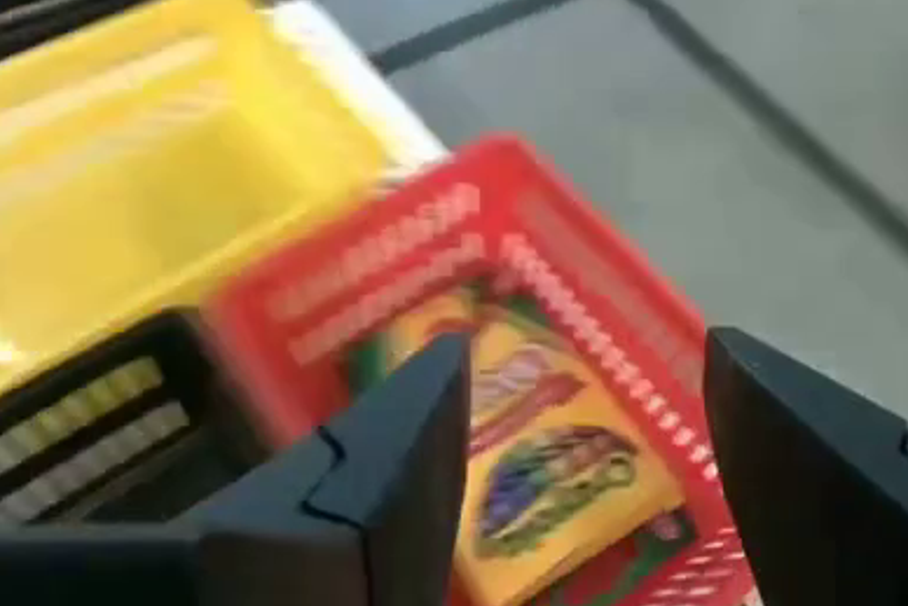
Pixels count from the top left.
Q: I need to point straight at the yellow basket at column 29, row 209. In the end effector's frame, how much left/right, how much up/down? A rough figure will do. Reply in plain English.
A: It's 193 millimetres to the left and 29 millimetres down.
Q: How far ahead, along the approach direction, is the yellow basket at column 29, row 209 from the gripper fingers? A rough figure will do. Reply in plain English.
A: 165 millimetres in the pointing direction.
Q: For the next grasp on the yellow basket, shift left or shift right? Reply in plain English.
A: Confirmed: left.
